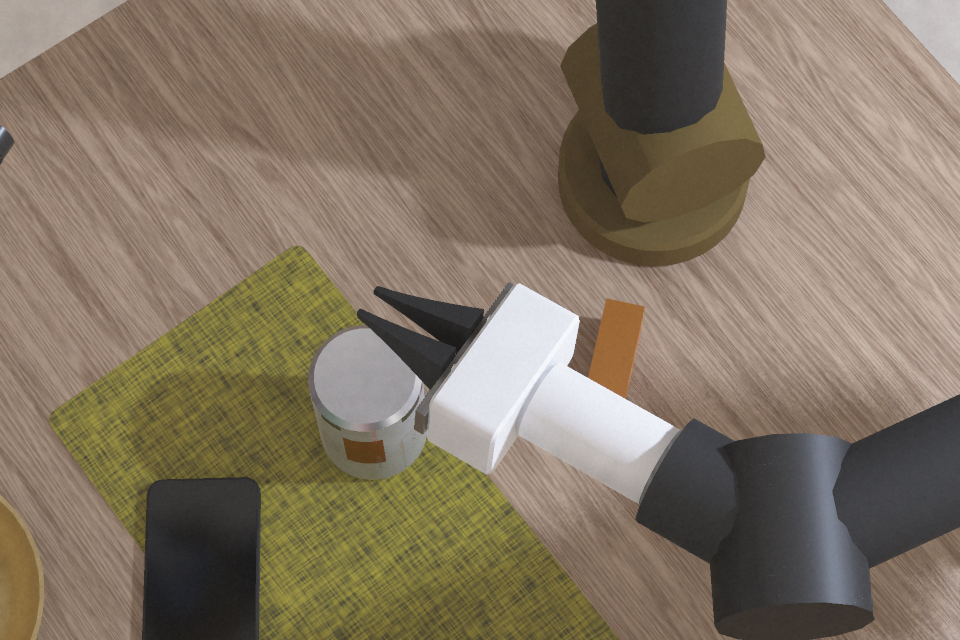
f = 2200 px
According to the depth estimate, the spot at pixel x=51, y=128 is 1.62 m from the camera.
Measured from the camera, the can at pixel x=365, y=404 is 1.42 m away.
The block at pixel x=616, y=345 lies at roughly 1.51 m from the camera.
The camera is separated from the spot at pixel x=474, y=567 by 1.49 m.
